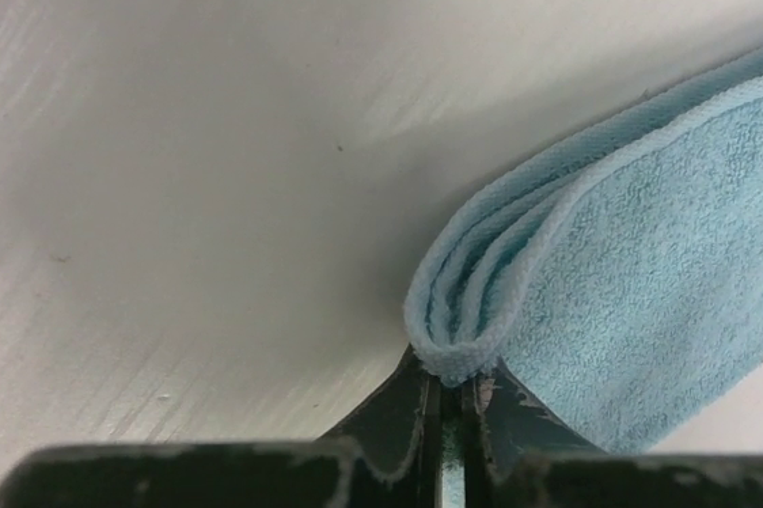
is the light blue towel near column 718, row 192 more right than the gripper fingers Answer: yes
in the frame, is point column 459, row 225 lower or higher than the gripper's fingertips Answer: In the frame, point column 459, row 225 appears higher than the gripper's fingertips.
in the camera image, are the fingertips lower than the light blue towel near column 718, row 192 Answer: Yes.
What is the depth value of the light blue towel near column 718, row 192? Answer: Relative to the camera, the light blue towel near column 718, row 192 sits at a depth of 17.1 centimetres.
